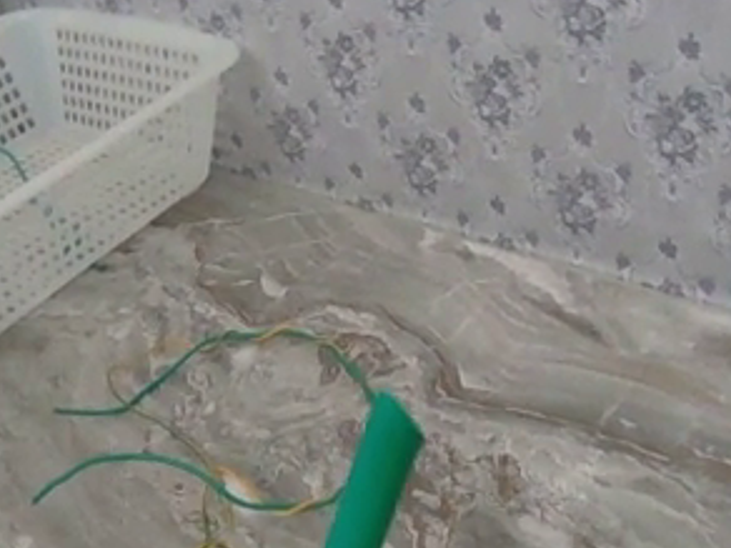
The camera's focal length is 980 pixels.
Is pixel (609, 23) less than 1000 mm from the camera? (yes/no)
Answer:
yes
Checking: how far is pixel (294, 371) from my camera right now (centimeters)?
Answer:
~57.4 cm
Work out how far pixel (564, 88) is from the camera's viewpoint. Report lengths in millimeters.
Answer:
~591 mm
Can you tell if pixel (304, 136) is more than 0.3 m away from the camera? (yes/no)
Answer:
yes
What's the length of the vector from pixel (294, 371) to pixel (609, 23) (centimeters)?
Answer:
~26.2 cm
